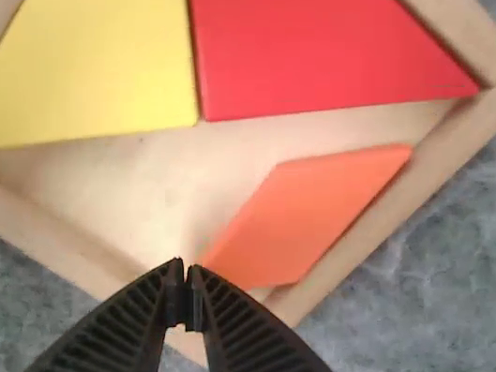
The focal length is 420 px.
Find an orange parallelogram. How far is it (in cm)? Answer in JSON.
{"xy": [304, 212], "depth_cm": 12.0}
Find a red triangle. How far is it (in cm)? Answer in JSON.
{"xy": [313, 48], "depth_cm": 10.3}
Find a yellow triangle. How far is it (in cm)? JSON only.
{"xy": [89, 66], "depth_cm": 10.4}
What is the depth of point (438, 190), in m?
0.123
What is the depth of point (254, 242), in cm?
12.4
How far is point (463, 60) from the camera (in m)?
0.104
